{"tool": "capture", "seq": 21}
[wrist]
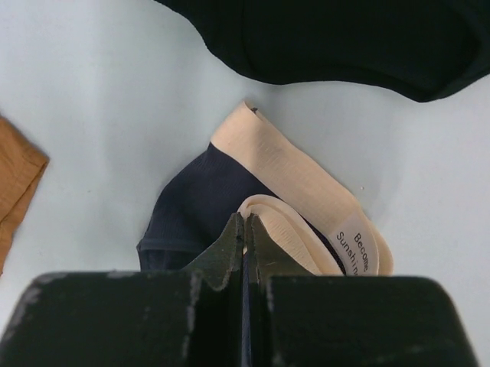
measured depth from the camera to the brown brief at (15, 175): 258 millimeters
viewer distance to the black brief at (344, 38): 169 millimeters
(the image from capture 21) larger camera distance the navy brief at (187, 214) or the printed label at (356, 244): the navy brief
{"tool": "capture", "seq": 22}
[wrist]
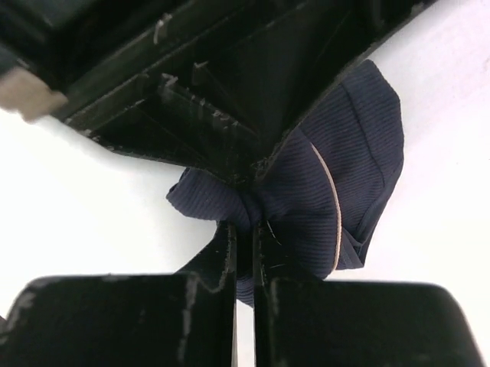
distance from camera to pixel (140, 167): 150 millimeters
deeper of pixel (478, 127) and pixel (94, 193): pixel (478, 127)
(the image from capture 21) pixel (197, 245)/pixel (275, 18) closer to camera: pixel (275, 18)
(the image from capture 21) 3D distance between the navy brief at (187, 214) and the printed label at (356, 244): 121 millimeters
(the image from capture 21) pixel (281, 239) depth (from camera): 187 millimeters
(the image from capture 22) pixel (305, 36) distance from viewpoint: 66 millimeters
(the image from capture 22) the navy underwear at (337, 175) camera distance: 149 millimeters
